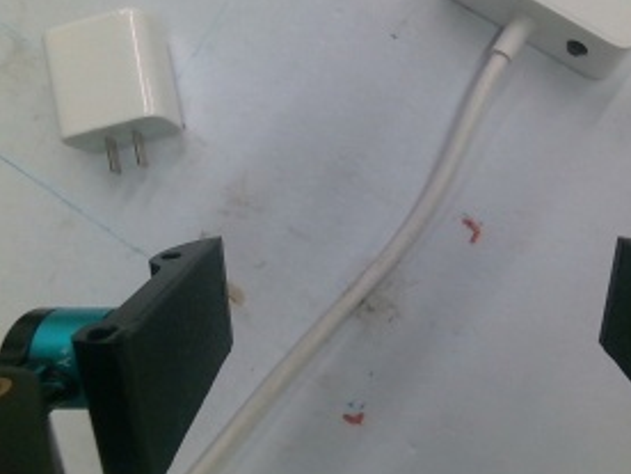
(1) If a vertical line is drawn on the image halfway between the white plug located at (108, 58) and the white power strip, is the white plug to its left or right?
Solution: Left.
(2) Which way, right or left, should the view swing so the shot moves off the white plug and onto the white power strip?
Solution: Right.
